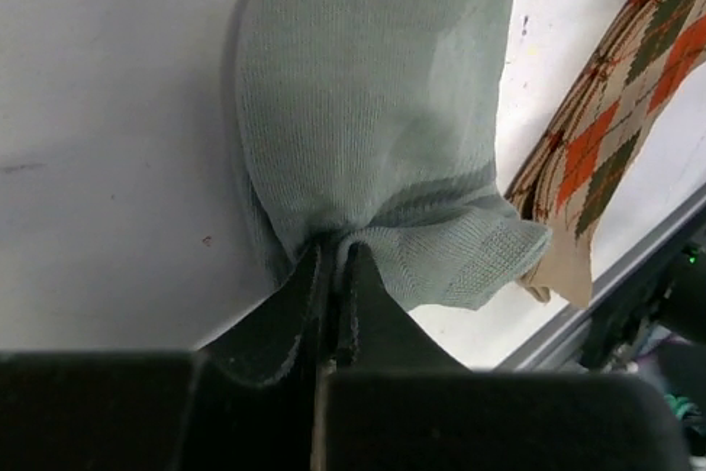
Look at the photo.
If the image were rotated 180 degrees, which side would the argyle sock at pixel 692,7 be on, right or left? left
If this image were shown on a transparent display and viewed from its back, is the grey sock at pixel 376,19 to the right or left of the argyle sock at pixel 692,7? right
